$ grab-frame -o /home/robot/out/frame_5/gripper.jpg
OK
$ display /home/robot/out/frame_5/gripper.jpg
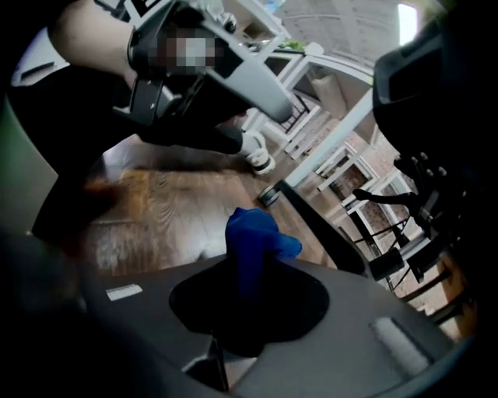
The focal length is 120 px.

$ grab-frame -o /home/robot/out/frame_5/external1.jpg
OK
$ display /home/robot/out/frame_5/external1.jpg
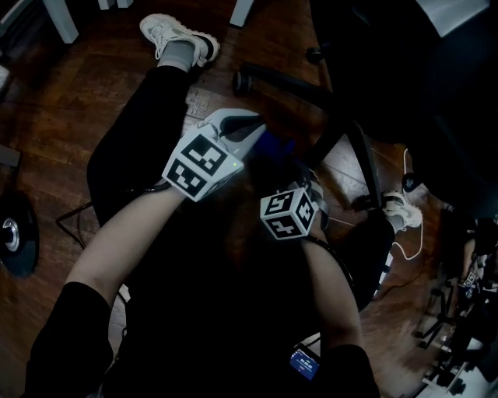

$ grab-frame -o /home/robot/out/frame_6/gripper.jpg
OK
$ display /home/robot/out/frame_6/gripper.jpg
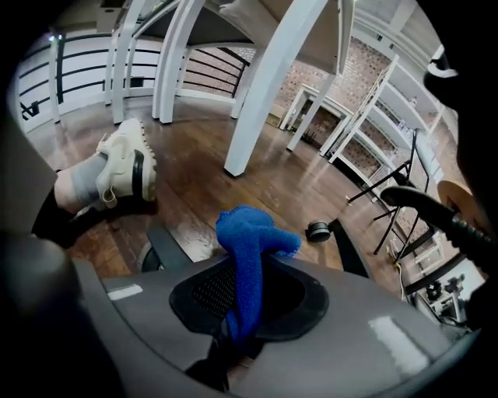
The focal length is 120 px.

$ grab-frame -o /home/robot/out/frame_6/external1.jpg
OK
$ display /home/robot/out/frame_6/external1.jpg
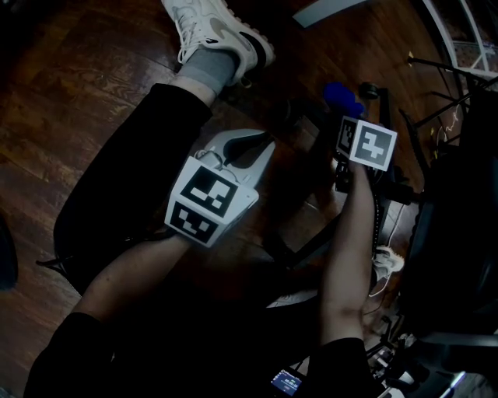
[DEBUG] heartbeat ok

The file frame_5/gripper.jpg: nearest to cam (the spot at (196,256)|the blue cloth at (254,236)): The blue cloth at (254,236)
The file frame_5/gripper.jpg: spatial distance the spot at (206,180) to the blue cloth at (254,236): 261 millimeters
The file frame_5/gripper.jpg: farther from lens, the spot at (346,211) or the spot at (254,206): The spot at (346,211)
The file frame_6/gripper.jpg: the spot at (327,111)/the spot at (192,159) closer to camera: The spot at (192,159)
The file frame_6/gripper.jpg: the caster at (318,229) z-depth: 289 millimeters
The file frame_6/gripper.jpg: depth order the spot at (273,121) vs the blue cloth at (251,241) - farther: The spot at (273,121)
